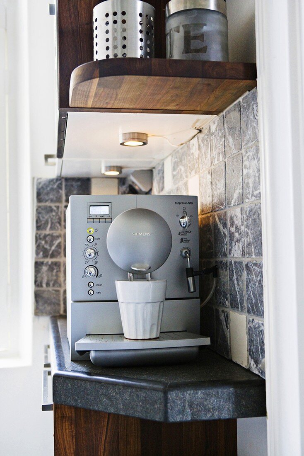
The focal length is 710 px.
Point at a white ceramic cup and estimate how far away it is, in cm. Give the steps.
Pixel: (141, 307)
Endpoints: (141, 280), (141, 338)
Size in the image = 338 - 280 = 58 px
Actual size ~ 11.4 cm
Distance = focal length * actual size / size in the image = 710 * 11.4 / 58 = 139.6 cm
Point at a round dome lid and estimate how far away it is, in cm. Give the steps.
Pixel: (139, 241)
Endpoints: (130, 209), (148, 272)
Size in the image = sqrt((148 - 130)**2 + (272 - 209)**2) = 66 px
Actual size ~ 13.3 cm
Distance = focal length * actual size / size in the image = 710 * 13.3 / 66 = 143.1 cm
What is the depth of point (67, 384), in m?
1.329
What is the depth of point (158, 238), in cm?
145.6
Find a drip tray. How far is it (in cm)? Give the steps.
Pixel: (141, 349)
Endpoints: (76, 351), (209, 343)
Size in the image = sqrt((209 - 76)**2 + (351 - 343)**2) = 133 px
Actual size ~ 26.1 cm
Distance = focal length * actual size / size in the image = 710 * 26.1 / 133 = 139.3 cm
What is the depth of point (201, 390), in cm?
125.7
